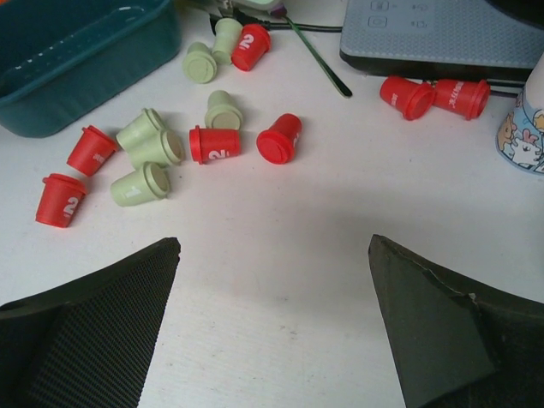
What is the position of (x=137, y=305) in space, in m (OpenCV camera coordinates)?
(-0.044, 0.033, 0.109)

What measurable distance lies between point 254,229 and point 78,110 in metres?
0.24

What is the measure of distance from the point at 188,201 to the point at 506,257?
0.866 ft

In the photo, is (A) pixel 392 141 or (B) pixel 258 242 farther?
(A) pixel 392 141

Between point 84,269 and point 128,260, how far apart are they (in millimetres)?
206

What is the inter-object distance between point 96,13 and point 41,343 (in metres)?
0.50

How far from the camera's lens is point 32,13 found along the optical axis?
1.307 ft

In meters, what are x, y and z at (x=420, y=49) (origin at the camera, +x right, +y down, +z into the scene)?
(0.133, -0.139, 0.299)

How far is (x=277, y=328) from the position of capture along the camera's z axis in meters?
0.25

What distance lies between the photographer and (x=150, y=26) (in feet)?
1.14

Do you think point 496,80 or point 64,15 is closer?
point 496,80

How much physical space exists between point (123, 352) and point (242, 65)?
0.33 meters

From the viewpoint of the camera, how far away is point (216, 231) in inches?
11.36

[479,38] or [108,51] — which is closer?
[479,38]

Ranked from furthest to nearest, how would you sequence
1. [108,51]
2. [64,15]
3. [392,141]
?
[64,15] > [108,51] > [392,141]

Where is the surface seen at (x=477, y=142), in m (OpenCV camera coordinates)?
(0.187, -0.056, 0.303)

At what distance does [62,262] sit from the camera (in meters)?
0.29

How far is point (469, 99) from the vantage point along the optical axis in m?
0.29

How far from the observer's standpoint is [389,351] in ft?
0.76

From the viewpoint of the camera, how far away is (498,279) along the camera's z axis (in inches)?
9.71

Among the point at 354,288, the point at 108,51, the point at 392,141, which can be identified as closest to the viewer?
the point at 354,288

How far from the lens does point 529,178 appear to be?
0.921ft

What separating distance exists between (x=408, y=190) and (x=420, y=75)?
4.54 inches
